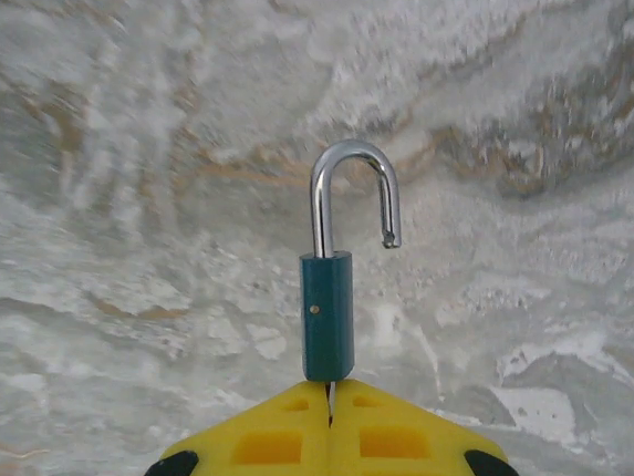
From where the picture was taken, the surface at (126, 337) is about 16.7 cm away.
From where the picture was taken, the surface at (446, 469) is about 5.8 cm away.
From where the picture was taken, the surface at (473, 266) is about 17.2 cm away.
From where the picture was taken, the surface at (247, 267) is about 17.0 cm away.
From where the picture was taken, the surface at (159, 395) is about 16.6 cm away.
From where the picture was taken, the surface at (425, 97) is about 17.7 cm away.
